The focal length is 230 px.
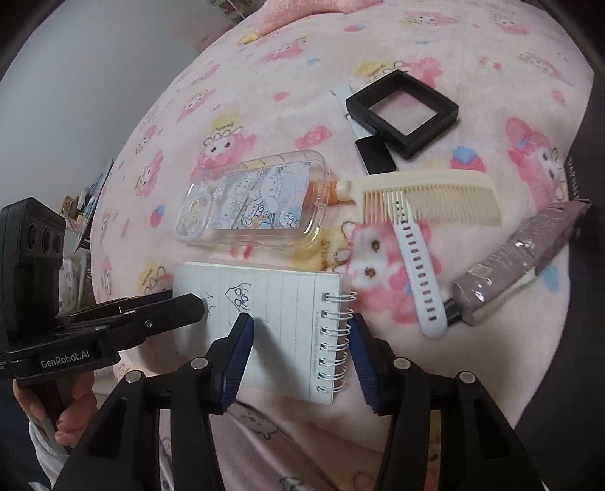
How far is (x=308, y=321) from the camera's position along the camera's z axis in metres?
0.121

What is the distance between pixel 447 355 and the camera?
10.0 cm

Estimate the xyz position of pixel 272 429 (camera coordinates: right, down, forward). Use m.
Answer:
(-0.018, 0.119, 0.130)

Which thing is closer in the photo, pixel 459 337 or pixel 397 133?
pixel 459 337

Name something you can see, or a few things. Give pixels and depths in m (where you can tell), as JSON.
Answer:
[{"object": "mauve tube", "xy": [518, 260]}, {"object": "clear phone case", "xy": [253, 204]}, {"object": "white spiral notepad", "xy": [276, 314], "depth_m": 0.127}, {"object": "cream comb", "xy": [427, 196], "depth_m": 0.131}, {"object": "white watch strap", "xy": [416, 271], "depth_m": 0.120}, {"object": "pink pillow", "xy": [314, 11]}]

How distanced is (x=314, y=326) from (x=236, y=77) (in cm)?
38.1

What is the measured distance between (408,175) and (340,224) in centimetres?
6.0

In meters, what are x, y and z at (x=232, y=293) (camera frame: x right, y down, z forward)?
(-0.041, 0.022, 0.141)

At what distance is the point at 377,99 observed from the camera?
0.160 metres

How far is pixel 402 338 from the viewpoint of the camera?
11.5cm

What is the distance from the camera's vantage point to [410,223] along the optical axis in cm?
13.2

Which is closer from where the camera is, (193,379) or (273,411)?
(193,379)

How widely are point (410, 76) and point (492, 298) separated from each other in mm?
185

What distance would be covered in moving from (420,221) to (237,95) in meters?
0.280

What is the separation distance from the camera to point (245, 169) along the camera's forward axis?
0.629ft

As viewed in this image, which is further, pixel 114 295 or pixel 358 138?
pixel 114 295

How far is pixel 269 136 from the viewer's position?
0.656ft

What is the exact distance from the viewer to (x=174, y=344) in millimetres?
177
